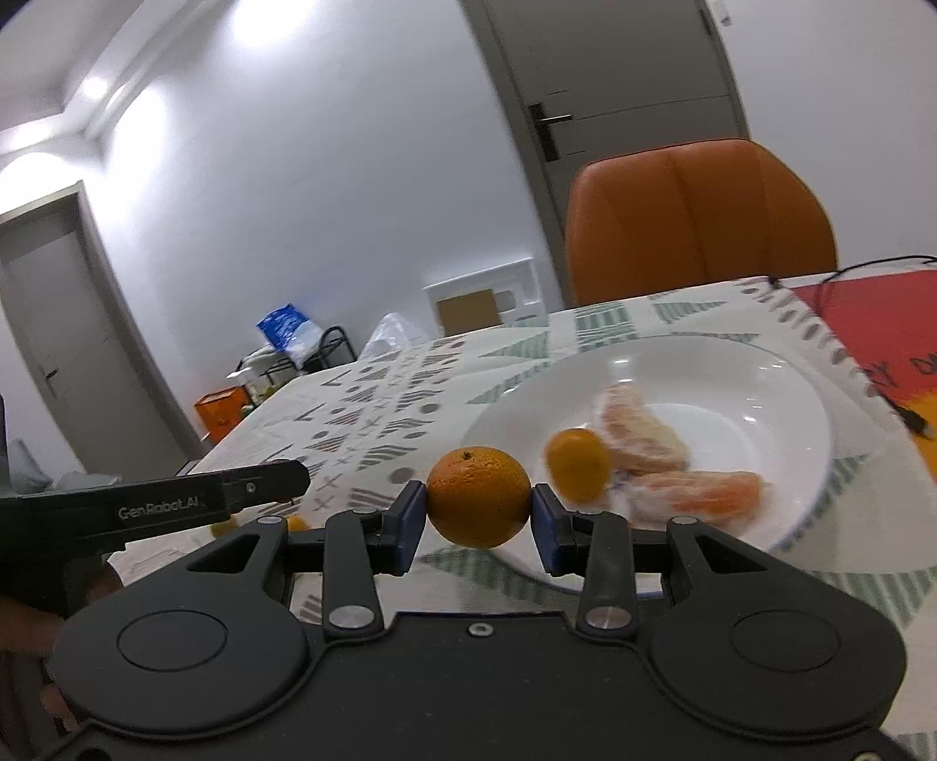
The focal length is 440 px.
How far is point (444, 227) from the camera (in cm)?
163.3
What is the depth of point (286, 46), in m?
1.31
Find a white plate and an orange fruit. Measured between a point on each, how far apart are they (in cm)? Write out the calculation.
White plate: at (743, 410), depth ≈ 22.6 cm
Orange fruit: at (476, 490), depth ≈ 12.7 cm
Gap across the image ≈ 15.8 cm
Depth gap = 22.6 − 12.7 = 9.9 cm
Straight-line distance = √(gap across the image² + depth gap²) = √(15.8² + 9.9²) = 18.6 cm
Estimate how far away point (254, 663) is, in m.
0.04
